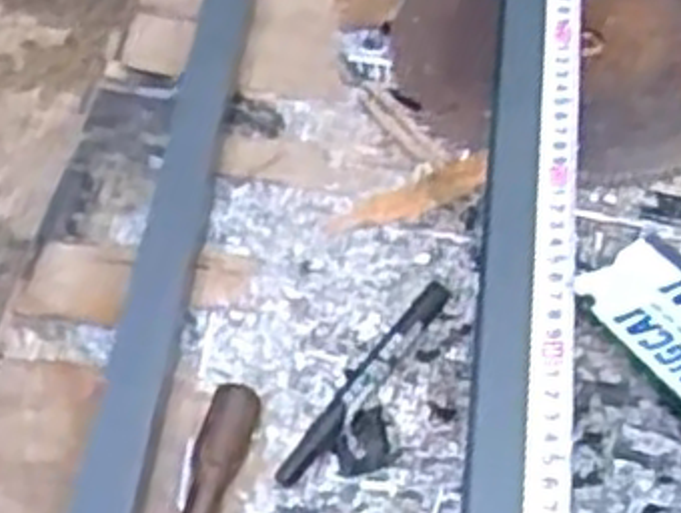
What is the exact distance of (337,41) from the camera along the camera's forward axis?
848mm

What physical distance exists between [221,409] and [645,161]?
297 mm

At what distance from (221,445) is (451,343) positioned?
0.132 m

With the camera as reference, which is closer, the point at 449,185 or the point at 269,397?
the point at 269,397

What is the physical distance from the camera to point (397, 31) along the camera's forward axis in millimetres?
852

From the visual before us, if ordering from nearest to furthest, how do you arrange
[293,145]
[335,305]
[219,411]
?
[219,411] < [335,305] < [293,145]

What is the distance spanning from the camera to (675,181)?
0.771m

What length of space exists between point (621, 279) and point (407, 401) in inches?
5.15

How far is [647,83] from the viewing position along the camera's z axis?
2.658ft

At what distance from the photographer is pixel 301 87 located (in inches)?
32.55

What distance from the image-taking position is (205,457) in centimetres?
63.5

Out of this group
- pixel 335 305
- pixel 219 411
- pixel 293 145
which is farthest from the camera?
pixel 293 145

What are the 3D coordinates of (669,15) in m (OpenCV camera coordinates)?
(0.214, -0.157, 0.853)

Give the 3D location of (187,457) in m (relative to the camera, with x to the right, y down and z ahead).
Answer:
(-0.073, 0.096, 0.664)

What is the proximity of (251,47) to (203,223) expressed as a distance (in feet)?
0.480

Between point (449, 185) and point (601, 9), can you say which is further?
point (601, 9)

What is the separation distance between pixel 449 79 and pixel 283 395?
247 millimetres

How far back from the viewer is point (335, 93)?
32.52 inches

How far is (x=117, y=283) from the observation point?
0.730 m

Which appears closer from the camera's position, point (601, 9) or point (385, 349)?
point (385, 349)

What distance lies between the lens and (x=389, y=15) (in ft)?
2.827

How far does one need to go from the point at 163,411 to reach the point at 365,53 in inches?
11.02

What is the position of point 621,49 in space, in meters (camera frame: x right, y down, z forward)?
(0.177, -0.131, 0.832)
